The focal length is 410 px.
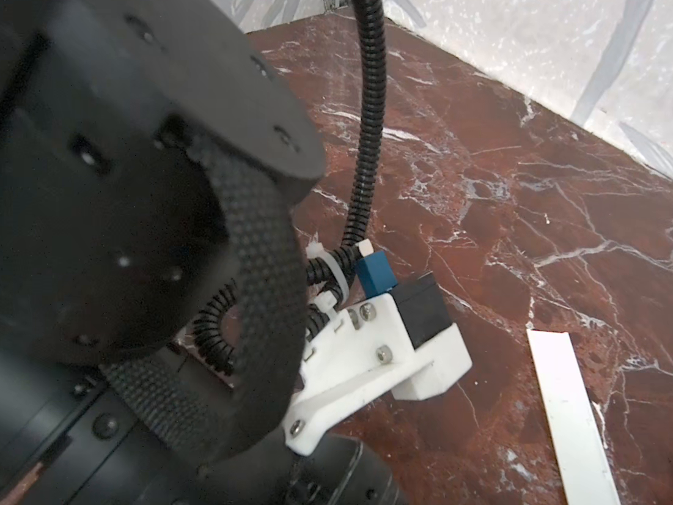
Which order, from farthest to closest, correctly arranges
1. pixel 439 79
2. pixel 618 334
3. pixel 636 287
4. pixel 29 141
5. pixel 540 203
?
pixel 439 79, pixel 540 203, pixel 636 287, pixel 618 334, pixel 29 141

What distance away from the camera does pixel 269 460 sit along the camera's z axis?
11.9cm

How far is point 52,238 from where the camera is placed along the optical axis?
0.227 feet

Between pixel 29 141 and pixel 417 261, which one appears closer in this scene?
pixel 29 141

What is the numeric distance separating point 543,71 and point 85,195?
54.7 cm

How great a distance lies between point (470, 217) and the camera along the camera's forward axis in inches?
13.25

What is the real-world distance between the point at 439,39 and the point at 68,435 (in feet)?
2.00

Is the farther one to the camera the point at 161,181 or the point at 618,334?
the point at 618,334

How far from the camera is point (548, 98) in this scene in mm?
498

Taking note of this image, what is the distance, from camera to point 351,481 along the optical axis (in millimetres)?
101

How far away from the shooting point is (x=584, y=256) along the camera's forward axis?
1.035ft

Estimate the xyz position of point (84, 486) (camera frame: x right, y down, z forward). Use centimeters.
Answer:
(-5.9, 5.2, 9.8)

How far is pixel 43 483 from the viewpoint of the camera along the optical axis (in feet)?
0.32

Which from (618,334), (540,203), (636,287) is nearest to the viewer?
(618,334)

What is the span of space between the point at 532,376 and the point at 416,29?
1.675ft

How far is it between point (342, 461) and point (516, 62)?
535 mm

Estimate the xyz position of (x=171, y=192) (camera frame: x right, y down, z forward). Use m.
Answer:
(-0.025, -0.008, 0.067)

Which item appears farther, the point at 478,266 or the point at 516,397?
the point at 478,266

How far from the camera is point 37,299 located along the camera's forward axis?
7.4cm

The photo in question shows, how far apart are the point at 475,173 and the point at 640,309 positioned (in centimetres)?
17.0

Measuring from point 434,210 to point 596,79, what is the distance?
0.907 feet

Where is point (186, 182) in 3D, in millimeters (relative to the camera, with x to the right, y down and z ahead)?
(-23, -10, 67)

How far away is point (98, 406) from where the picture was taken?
10.1 centimetres
